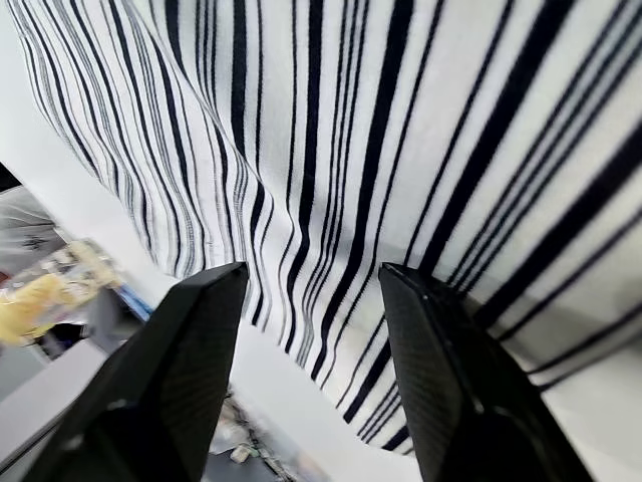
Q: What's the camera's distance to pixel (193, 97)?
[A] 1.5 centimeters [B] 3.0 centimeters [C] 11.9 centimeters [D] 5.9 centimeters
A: C
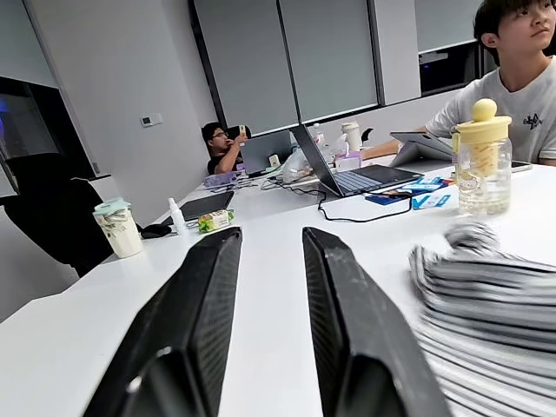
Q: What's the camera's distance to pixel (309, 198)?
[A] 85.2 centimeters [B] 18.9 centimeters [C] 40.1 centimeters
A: A
